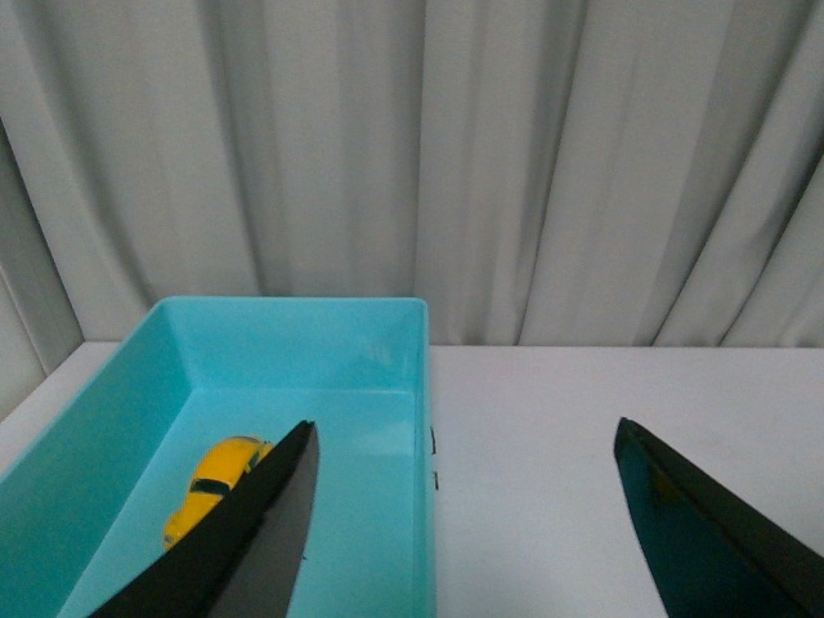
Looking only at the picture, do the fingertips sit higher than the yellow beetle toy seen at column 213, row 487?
Yes.
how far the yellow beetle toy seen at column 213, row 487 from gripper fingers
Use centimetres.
That's about 31 cm.
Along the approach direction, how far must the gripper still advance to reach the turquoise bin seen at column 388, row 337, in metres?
That'd be 0.33 m.
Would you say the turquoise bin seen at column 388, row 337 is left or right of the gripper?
Confirmed: left.
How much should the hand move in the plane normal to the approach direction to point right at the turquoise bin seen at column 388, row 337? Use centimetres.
Move 3 cm to the left and 19 cm down.
